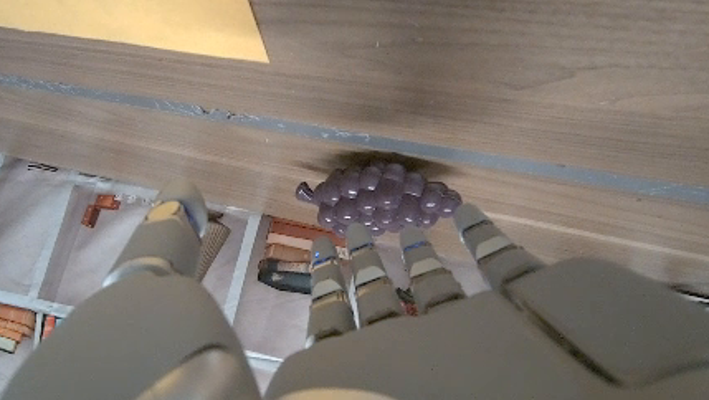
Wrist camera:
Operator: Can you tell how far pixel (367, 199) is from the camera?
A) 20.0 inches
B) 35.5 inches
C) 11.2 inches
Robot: C
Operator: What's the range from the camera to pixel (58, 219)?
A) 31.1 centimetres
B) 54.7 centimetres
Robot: B
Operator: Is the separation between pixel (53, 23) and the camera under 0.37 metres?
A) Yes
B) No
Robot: A
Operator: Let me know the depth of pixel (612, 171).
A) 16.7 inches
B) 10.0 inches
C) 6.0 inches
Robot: B
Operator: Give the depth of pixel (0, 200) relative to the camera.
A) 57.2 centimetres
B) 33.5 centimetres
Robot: A
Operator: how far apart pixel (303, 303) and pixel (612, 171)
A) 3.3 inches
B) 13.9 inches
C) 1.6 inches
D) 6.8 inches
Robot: B
